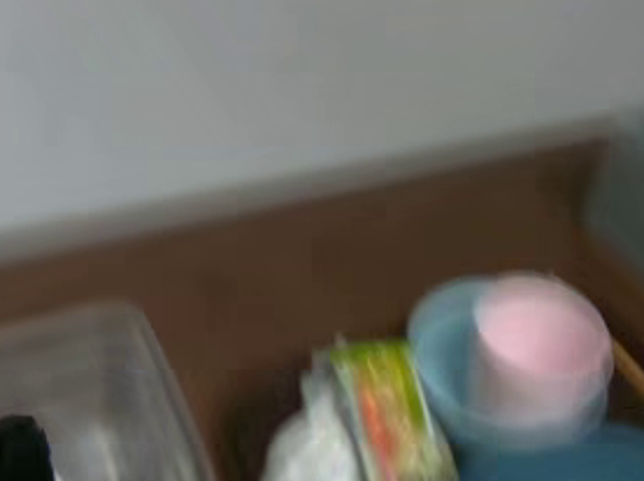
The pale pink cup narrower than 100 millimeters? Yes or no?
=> yes
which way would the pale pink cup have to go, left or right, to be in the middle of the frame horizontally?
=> left
